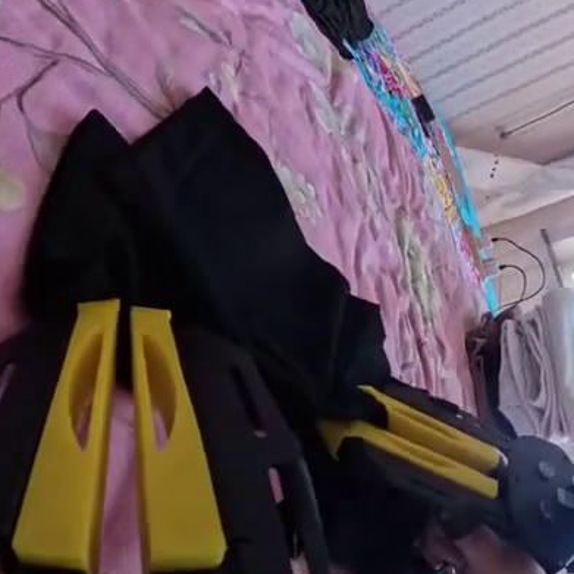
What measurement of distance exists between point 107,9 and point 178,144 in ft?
0.401

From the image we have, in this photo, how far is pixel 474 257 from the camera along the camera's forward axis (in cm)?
159.2

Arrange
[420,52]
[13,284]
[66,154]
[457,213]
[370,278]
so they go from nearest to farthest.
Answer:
[13,284], [66,154], [370,278], [457,213], [420,52]

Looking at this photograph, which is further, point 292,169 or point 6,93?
point 292,169

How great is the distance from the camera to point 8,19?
0.544 ft

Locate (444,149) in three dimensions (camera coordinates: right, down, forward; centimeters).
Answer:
(75.3, -61.3, 186.5)

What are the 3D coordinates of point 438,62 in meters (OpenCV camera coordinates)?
(0.931, -1.218, 2.162)

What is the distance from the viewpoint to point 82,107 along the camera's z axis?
0.199m

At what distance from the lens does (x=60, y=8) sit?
0.667 ft

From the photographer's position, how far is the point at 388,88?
123.6cm

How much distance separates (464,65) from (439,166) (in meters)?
1.116

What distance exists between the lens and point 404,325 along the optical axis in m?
0.565

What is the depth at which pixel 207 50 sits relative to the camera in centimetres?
33.6

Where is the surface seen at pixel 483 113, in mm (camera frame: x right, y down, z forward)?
(1260, -1011, 2371)

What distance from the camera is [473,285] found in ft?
4.183

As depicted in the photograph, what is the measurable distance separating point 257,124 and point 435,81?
2.332 metres

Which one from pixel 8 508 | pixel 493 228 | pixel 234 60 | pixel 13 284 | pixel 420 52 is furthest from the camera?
pixel 493 228

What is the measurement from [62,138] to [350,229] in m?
0.368

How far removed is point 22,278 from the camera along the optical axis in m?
0.152

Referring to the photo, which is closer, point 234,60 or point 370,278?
point 234,60

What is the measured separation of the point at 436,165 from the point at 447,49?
1141 millimetres

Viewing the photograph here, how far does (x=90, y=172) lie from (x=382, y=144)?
2.265 ft

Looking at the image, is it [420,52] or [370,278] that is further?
[420,52]
